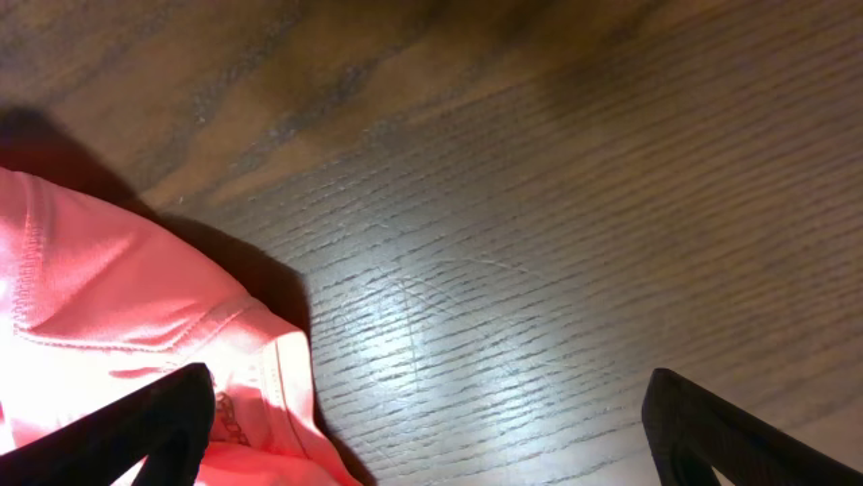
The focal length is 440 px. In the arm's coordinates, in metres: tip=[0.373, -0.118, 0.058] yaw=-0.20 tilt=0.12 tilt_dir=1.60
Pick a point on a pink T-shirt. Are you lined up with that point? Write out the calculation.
Pink T-shirt: pixel (124, 308)
Where the gripper would land: (433, 278)
Offset right in the image ≈ -0.097 m
Offset up in the image ≈ 0.001 m
Image right, in the arm's axes = (cos(yaw), sin(yaw)) = (cos(-0.20), sin(-0.20)) = (0.980, -0.199)
Image up, in the arm's axes = (-sin(yaw), cos(yaw)) = (0.199, 0.980)
Move = offset right · image right + offset up · image up = -0.097 · (0.980, -0.199) + 0.001 · (0.199, 0.980) = (-0.095, 0.020) m
Target = tip + move = (0.373, -0.118) + (-0.095, 0.020) = (0.278, -0.098) m
Length of the move = √((-0.095)² + 0.020²) = 0.097 m
Lined up (within 0.02 m)? 0.097 ≥ 0.02, so no
